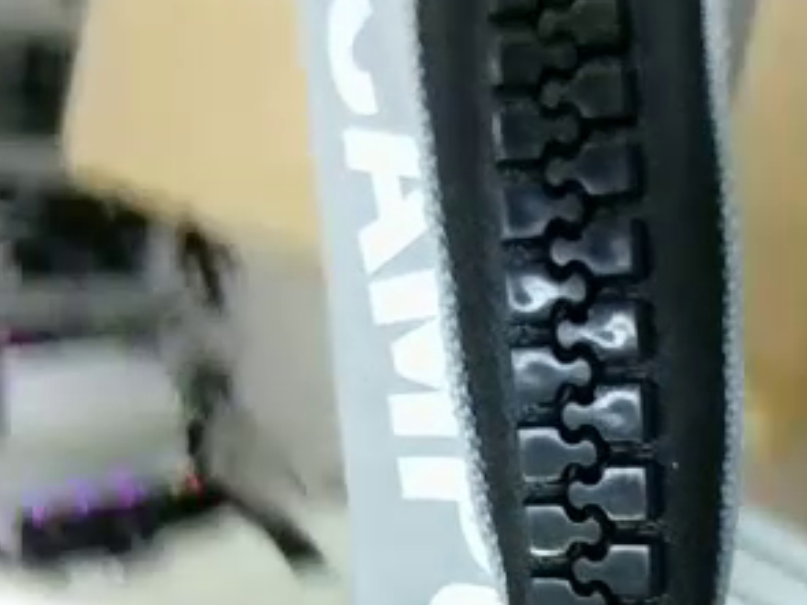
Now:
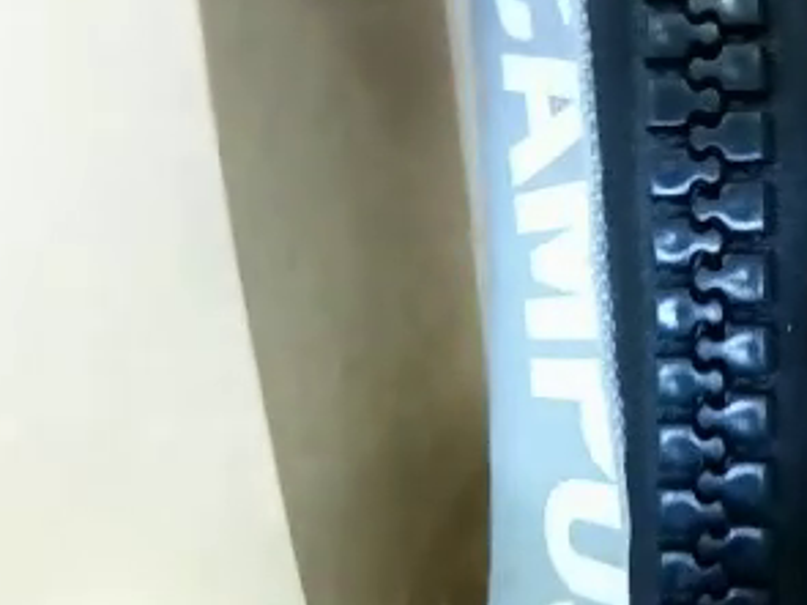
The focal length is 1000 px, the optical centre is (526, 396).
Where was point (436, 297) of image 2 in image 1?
hidden
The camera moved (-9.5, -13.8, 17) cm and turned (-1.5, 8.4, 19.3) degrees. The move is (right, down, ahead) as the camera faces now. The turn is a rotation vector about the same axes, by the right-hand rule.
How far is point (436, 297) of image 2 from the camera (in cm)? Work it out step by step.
Same point in image 1: hidden, so can't triangulate
Depth by eye ≈ 23.6 cm
